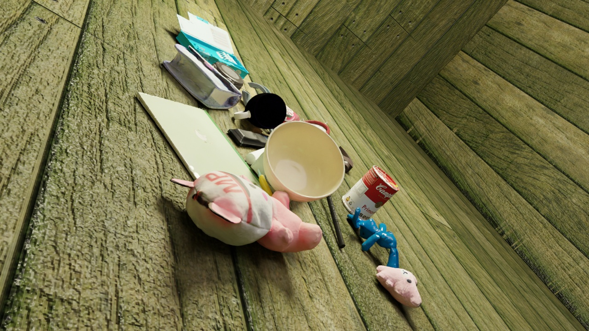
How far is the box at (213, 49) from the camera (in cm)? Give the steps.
Edges: (177, 34), (248, 72)
Actual size parallel to the image plane ≈ 23.2 cm
Apparent size = √((248 − 177)² + (72 − 34)²) = 81 px
Focal length ≈ 420 px
Distance = focal length × actual size / apparent size = 420 × 23.2 / 81 = 120.3 cm
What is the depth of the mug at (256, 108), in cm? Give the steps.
Edges: (234, 113), (286, 113)
Actual size parallel to the image plane ≈ 12.3 cm
Apparent size = 286 − 234 = 52 px
Distance = focal length × actual size / apparent size = 420 × 12.3 / 52 = 99.3 cm
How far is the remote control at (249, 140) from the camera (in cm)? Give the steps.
Edges: (227, 133), (266, 142)
Actual size parallel to the image plane ≈ 8.9 cm
Apparent size = √((266 − 227)² + (142 − 133)²) = 40 px
Distance = focal length × actual size / apparent size = 420 × 8.9 / 40 = 93.5 cm
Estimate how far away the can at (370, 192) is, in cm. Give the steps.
Edges: (350, 213), (388, 175)
Actual size parallel to the image plane ≈ 13.6 cm
Apparent size = √((388 − 350)² + (213 − 175)²) = 54 px
Distance = focal length × actual size / apparent size = 420 × 13.6 / 54 = 105.8 cm
